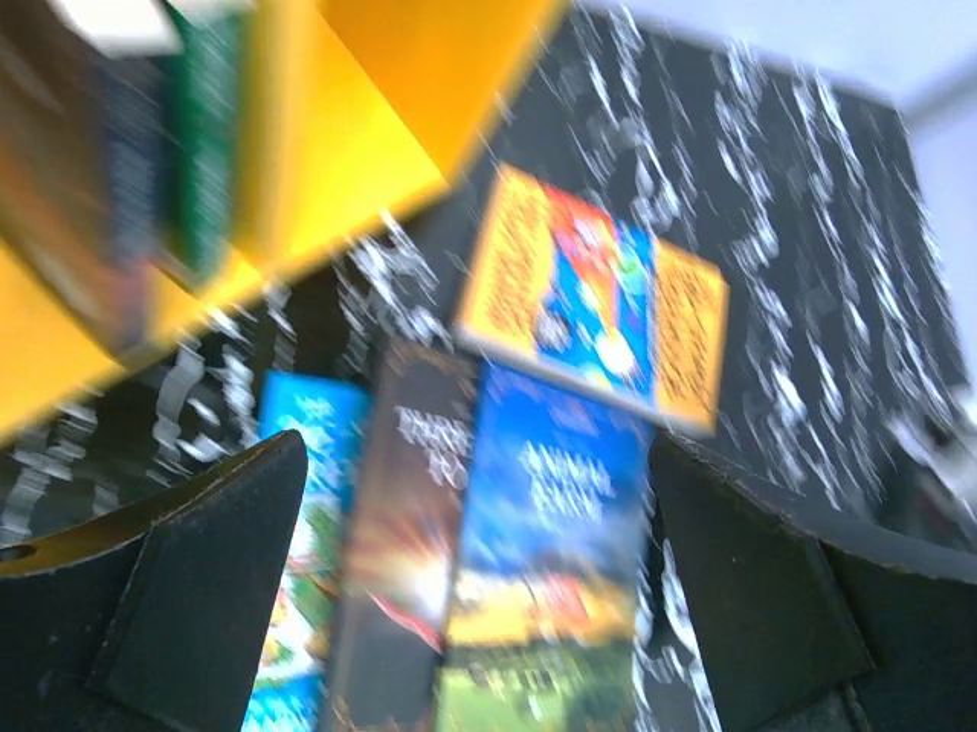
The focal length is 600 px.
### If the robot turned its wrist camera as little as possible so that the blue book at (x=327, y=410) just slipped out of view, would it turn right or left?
right

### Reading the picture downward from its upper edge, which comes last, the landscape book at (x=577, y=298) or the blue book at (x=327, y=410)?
the blue book

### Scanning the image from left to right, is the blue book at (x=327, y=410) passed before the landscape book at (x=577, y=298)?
yes

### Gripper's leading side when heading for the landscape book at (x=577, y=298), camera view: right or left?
right

